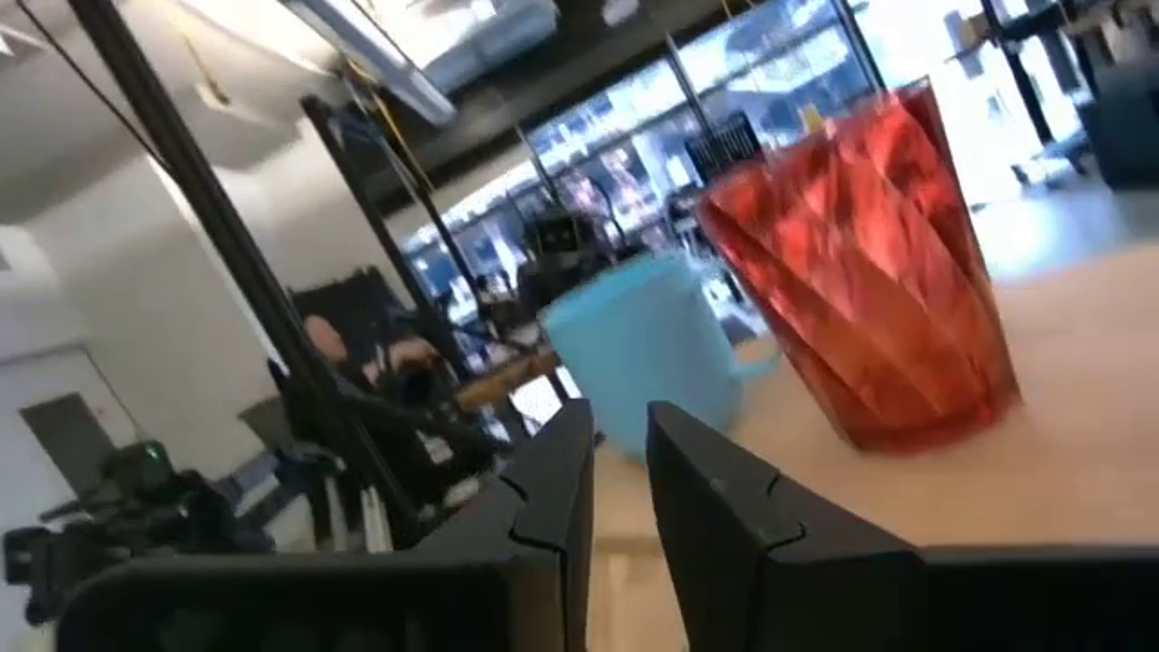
<question>How long is the red tumbler from one end to the other (millimetres)? A rough figure will do.</question>
<answer>113</answer>
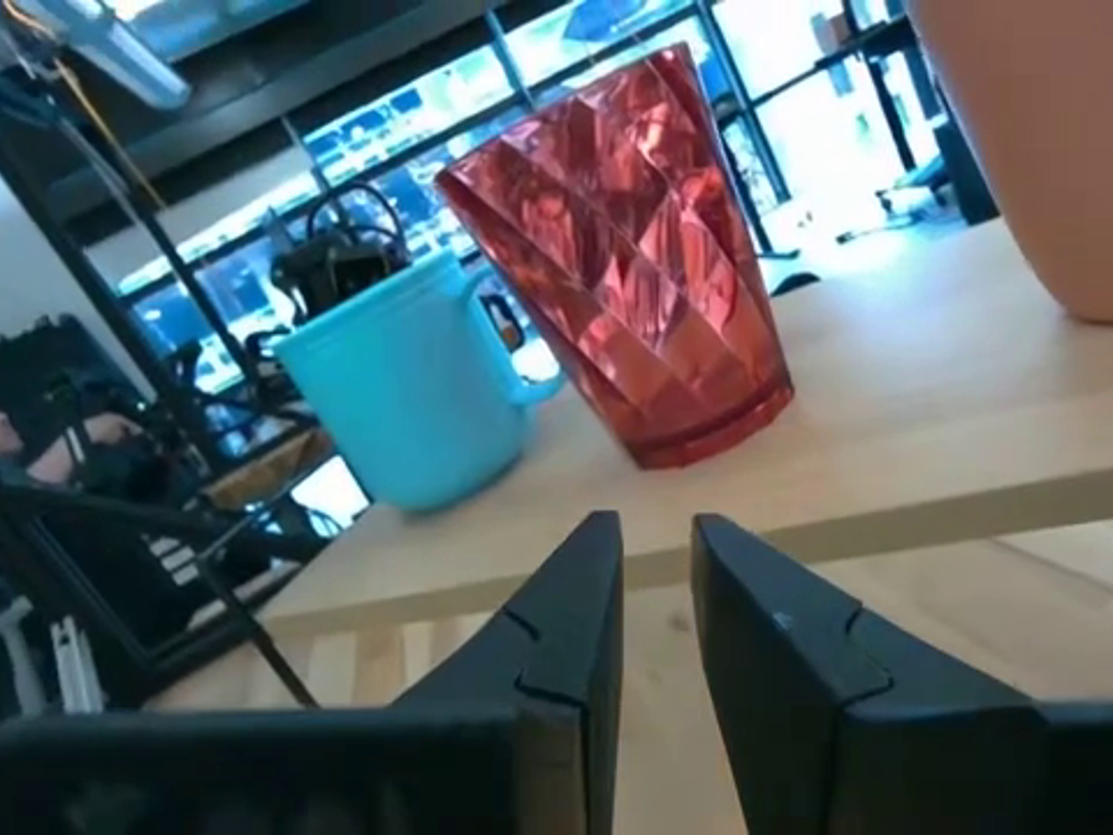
<question>How long is the faceted translucent red tumbler from one end to the other (millimetres)? A rough figure will do.</question>
<answer>111</answer>
